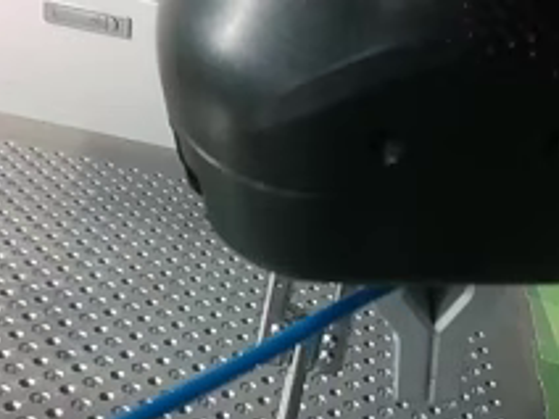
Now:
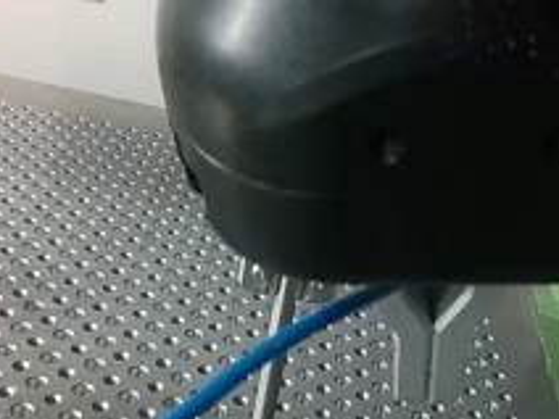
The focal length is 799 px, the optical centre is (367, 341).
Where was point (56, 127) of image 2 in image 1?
[88, 174]
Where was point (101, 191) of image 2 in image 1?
[129, 238]
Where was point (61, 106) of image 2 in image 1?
[93, 151]
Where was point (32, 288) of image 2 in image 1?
[64, 336]
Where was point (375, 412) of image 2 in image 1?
out of view
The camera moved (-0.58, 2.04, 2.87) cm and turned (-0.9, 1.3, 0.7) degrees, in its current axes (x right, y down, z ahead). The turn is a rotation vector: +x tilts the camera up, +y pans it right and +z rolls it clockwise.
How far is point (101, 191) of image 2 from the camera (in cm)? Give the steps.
Same point in image 1: (129, 238)
Lens distortion: small
With the camera's turn undone = (129, 238) rotated by (0.9, -1.3, -0.7) degrees = (107, 227)
Shift in y = 227 - 191 = 36 px
Pixels from centre = 227 - 341 = -114 px
Depth = (focal length * move down - pixels from centre * move ahead) / shift = (799 * 2.04 - (-114) * 2.87) / 36 = (1629.96 - (-327.18)) / 36 = 1957.14 / 36 = 54.4 cm
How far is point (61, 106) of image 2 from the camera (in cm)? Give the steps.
Same point in image 1: (93, 151)
Lens distortion: small
With the camera's turn undone = (93, 151) rotated by (0.9, -1.3, -0.7) degrees = (69, 140)
Shift in y = 140 - 106 = 34 px
Pixels from centre = 140 - 341 = -201 px
Depth = (focal length * move down - pixels from centre * move ahead) / shift = (799 * 2.04 - (-201) * 2.87) / 34 = (1629.96 - (-576.87)) / 34 = 2206.83 / 34 = 64.9 cm
